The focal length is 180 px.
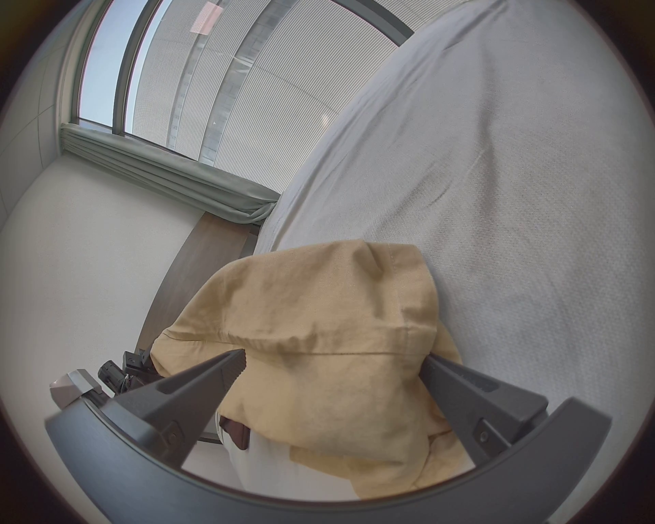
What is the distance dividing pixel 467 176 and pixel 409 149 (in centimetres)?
10.2

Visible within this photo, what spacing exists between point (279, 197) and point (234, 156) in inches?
17.82

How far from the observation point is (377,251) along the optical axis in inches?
4.44

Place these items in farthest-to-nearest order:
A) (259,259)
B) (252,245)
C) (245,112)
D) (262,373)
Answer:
1. (252,245)
2. (245,112)
3. (259,259)
4. (262,373)

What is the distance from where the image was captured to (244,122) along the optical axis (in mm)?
893

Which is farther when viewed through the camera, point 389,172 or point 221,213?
point 221,213

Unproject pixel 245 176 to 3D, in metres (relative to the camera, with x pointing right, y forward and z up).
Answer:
(-0.610, 1.173, 0.636)

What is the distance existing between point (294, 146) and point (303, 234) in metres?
0.977

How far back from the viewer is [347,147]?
1.268 ft

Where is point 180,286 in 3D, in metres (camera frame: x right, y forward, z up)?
(-0.850, 0.838, -0.139)

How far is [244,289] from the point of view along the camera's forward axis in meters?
0.145

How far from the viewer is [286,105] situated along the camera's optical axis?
2.748 ft

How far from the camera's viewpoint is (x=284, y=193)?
110.3 cm

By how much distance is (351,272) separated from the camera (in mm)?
104

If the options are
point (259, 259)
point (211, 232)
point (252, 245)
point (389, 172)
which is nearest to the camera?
point (259, 259)

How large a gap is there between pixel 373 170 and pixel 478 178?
165 mm

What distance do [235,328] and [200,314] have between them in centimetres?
8.6

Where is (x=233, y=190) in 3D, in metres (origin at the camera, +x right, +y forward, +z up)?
(-0.649, 1.095, 0.501)

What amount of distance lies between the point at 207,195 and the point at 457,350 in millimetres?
1455

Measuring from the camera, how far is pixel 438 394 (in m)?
0.061

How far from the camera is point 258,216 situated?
1240mm

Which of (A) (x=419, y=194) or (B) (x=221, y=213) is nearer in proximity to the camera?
(A) (x=419, y=194)

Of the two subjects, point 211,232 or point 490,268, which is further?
point 211,232
